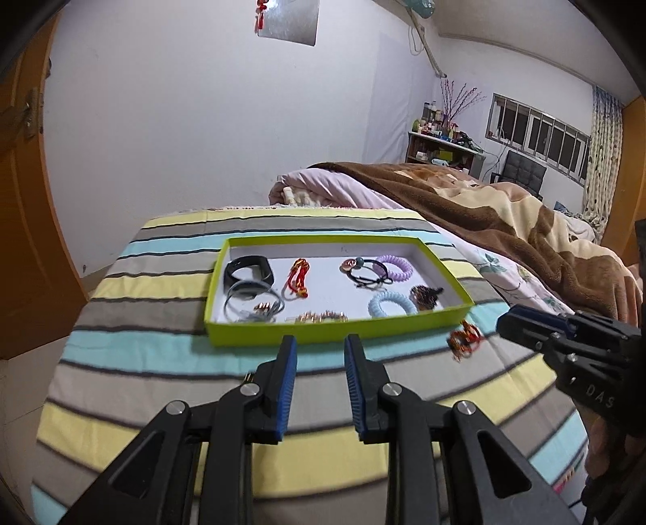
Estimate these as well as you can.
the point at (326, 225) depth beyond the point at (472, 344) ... 19.0 centimetres.
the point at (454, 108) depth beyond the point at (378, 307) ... 163.0 centimetres.
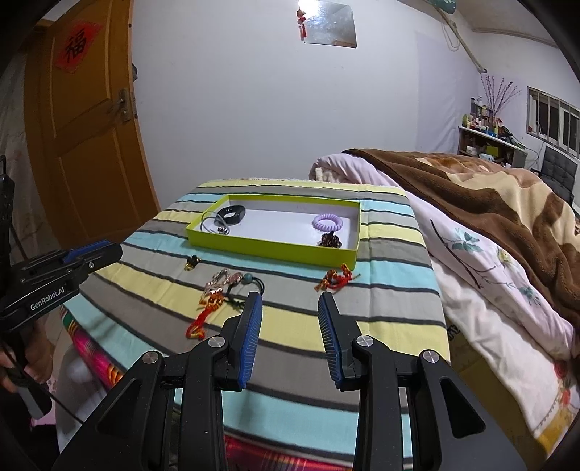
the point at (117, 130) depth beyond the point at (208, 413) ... 73.3 centimetres.
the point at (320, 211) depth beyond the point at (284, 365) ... 23.1 centimetres.
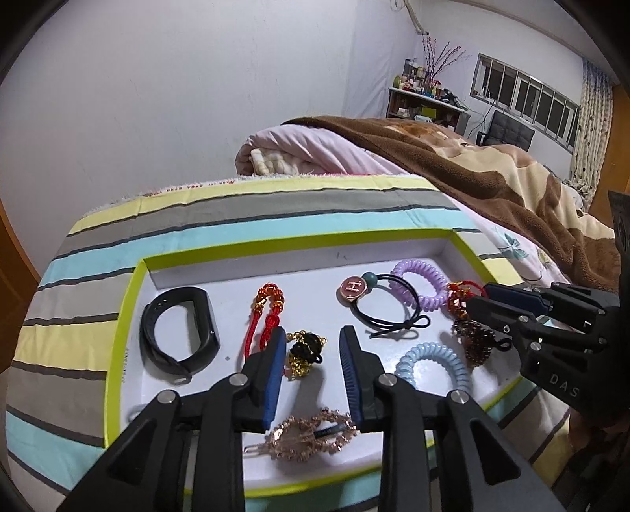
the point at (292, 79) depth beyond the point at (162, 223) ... 85.4 centimetres.
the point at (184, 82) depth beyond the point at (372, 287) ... 54.1 centimetres.
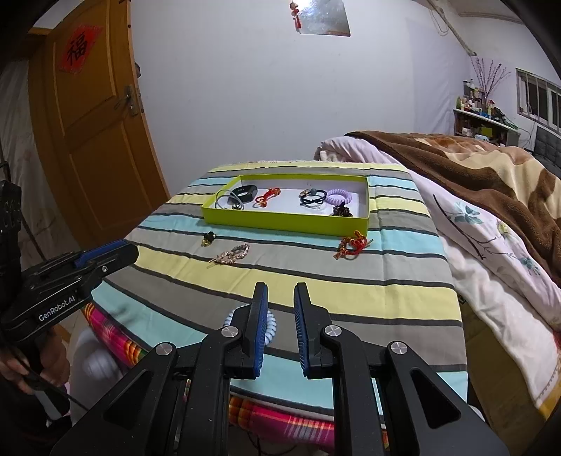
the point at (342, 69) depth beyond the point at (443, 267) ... 93.7 centimetres.
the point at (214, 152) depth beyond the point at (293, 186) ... 92.3 centimetres.
